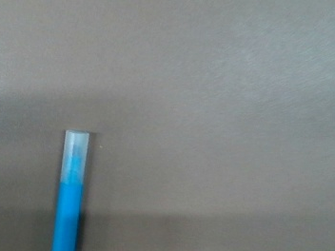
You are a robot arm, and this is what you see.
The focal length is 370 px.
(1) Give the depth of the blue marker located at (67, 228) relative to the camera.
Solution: 9.1 inches
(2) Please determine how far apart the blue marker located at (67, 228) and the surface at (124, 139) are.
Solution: 2.7 inches
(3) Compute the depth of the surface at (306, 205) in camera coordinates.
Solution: 10.0 inches
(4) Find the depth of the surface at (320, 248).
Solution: 10.1 inches
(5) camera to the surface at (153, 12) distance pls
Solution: 9.3 inches
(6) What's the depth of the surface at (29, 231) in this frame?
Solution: 9.5 inches
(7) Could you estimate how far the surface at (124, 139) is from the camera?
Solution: 9.5 inches
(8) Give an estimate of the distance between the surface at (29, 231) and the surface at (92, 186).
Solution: 2.2 inches
